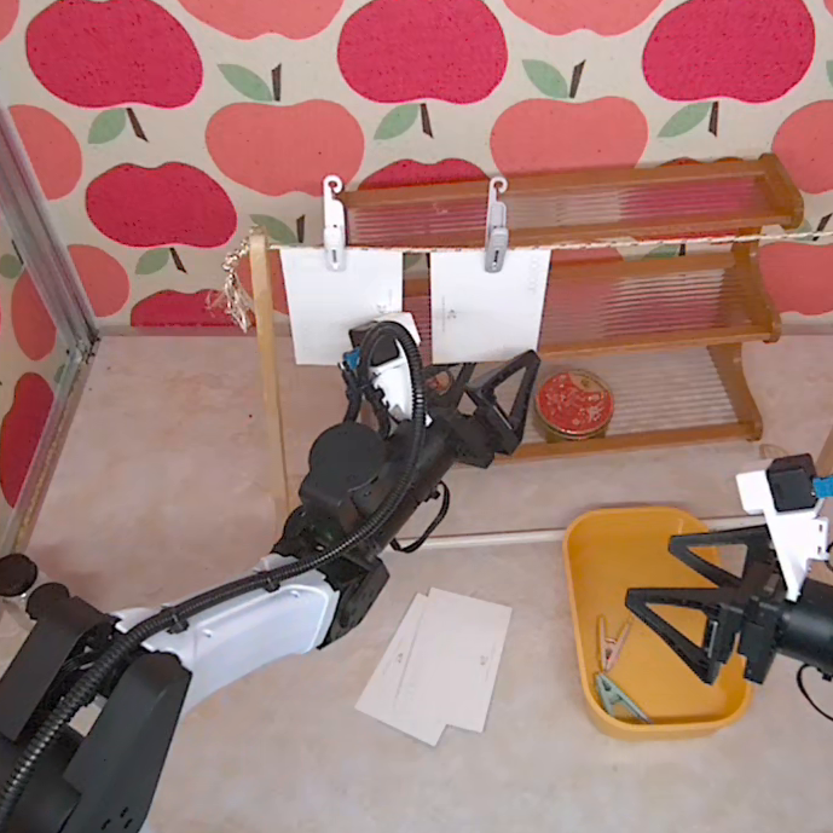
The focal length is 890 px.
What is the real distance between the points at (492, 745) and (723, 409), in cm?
53.3
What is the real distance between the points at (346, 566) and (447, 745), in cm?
29.6
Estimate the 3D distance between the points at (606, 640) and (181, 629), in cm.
53.1
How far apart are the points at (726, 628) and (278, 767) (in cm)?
50.5
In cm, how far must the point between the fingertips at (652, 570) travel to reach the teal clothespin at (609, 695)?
27.5
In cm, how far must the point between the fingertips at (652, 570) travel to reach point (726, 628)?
10.1
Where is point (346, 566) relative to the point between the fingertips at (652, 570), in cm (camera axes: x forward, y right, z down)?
0.9, -23.3, -0.1
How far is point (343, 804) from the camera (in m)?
0.84
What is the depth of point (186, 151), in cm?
106.0
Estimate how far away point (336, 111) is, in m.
1.03
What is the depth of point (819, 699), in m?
0.91
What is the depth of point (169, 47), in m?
0.96
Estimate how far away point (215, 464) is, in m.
1.11
